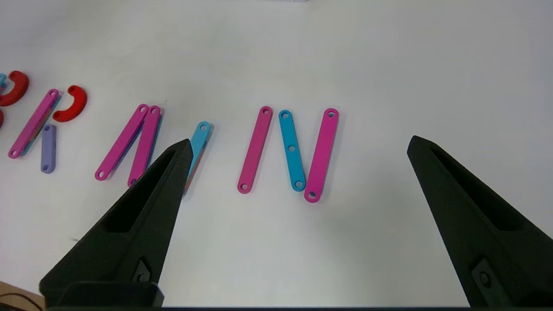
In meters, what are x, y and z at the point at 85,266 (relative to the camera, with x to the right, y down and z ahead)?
(-0.047, 0.026, 0.068)

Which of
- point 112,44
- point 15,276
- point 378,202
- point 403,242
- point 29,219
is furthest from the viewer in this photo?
point 112,44

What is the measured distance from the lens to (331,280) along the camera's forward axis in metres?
0.31

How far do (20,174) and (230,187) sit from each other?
34.4 centimetres

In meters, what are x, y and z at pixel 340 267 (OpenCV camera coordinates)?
(0.068, 0.120, 0.310)

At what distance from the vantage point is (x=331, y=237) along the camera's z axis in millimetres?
324

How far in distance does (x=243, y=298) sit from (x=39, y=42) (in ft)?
2.03

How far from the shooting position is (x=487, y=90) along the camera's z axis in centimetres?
35.8

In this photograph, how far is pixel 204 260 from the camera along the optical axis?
339 millimetres

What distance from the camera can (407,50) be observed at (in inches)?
15.71

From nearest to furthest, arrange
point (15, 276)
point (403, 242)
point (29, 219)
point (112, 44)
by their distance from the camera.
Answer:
point (403, 242) → point (15, 276) → point (29, 219) → point (112, 44)

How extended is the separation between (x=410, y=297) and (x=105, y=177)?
0.41 metres

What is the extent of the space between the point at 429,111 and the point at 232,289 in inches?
12.87

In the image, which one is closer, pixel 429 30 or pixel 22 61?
pixel 429 30

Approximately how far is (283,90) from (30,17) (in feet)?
1.90

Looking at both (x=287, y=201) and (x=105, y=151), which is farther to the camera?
(x=105, y=151)

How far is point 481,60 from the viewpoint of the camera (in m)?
0.38

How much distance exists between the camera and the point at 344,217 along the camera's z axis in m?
0.33

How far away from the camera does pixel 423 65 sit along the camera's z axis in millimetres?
387

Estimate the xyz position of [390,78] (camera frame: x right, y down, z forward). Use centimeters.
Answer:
(15.4, -11.1, 38.8)

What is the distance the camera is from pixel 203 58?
18.01 inches

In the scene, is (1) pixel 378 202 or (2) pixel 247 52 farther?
(2) pixel 247 52

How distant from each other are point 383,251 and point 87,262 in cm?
30.0
